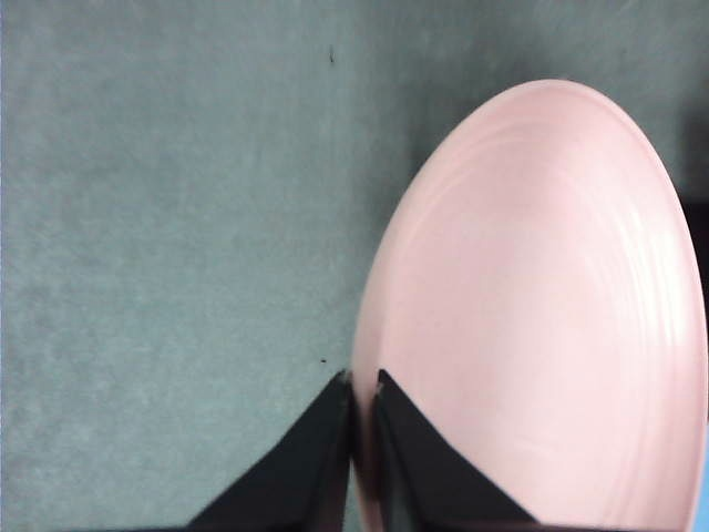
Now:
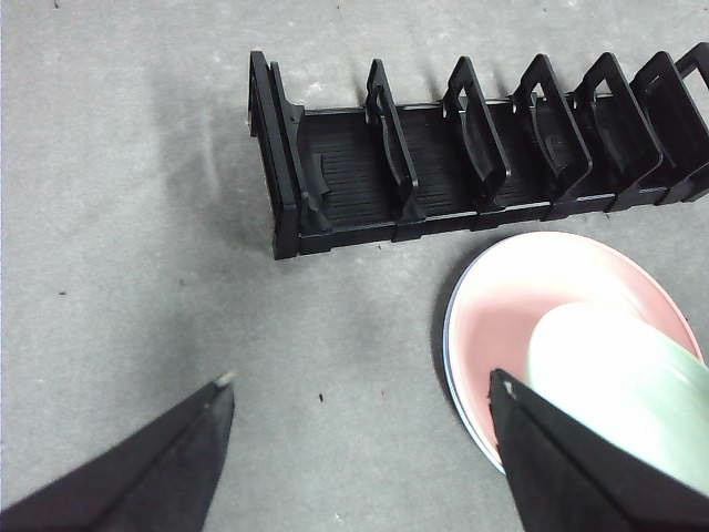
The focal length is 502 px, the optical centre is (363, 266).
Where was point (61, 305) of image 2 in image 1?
[322, 372]
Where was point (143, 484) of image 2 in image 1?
on the gripper
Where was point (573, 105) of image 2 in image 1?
out of view
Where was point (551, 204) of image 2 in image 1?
out of view
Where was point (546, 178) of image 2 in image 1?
out of view
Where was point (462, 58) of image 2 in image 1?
out of view
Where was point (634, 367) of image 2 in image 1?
out of view
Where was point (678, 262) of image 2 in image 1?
out of view
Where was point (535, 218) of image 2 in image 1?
out of view
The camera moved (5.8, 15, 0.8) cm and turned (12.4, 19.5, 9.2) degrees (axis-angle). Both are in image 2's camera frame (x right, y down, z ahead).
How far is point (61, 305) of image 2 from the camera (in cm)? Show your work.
Same point in image 1: (322, 372)
Lens distortion: small
With the camera's turn undone = (322, 372) rotated by (-12.4, -19.5, -9.2) degrees = (158, 531)
Disparity in y = 531 - 305 = 226 px
Pixels from centre = 531 - 266 = 265 px
Depth = (focal length * move down - pixels from centre * move ahead) / disparity = (502 * 15 - 265 * 0.8) / 226 = (7530 - 212) / 226 = 7318 / 226 = 32.4 cm
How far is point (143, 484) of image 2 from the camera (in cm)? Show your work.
Same point in image 1: it moves with the camera, so can't triangulate
Depth ~ 8.1 cm
